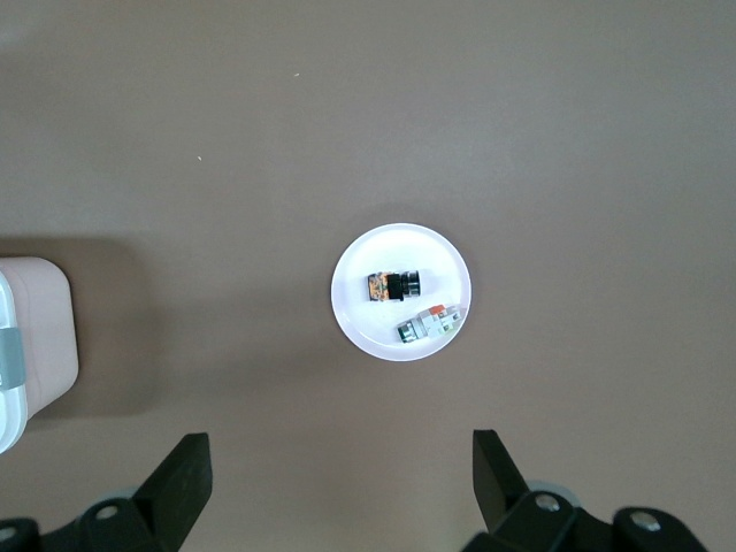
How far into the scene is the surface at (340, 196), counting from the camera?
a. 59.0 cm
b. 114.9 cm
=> a. 59.0 cm
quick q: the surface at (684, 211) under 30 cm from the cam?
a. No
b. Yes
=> a. No
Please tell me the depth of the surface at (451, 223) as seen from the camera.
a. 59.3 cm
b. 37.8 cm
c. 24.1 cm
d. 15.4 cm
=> a. 59.3 cm
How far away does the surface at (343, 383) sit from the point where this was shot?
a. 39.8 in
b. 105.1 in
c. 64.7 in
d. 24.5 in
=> d. 24.5 in
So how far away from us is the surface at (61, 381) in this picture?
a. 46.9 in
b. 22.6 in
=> b. 22.6 in
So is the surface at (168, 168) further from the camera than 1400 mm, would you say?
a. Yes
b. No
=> b. No
